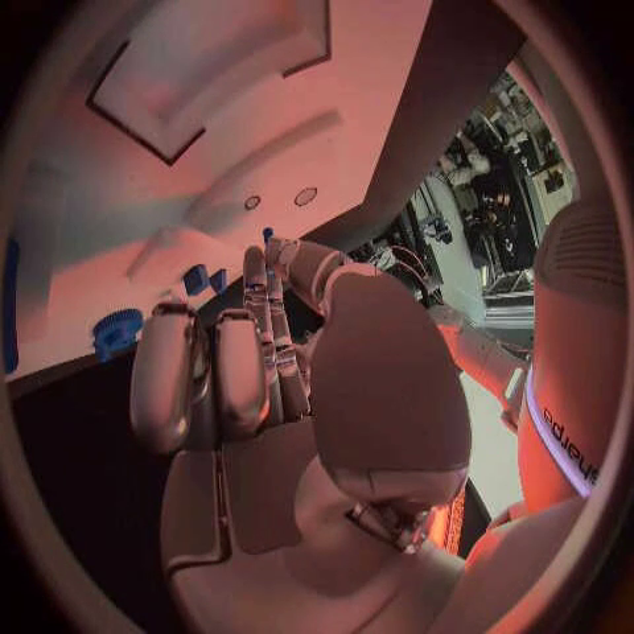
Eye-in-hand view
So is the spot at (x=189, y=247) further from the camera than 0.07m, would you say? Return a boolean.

True

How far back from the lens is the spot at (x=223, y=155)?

Approx. 0.07m.

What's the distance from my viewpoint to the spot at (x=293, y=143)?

Approx. 0.09m.

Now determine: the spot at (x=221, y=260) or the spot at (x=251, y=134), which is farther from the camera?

The spot at (x=221, y=260).

